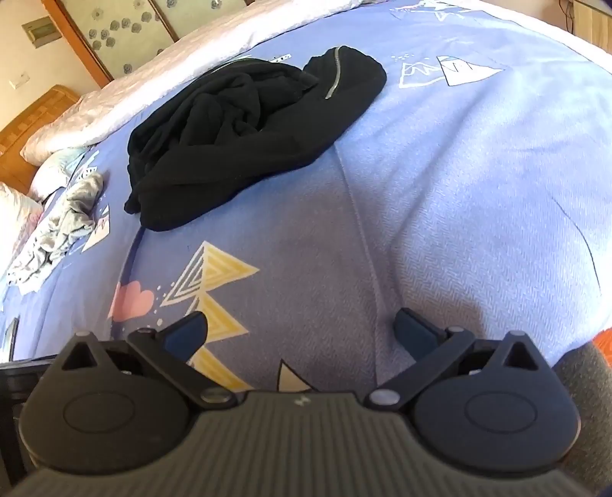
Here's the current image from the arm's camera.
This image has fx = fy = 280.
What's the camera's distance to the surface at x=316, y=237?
Approx. 177mm.

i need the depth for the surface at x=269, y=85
Approx. 271mm.

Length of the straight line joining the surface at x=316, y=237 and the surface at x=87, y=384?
Approx. 148mm.

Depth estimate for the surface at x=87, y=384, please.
Approx. 50mm.

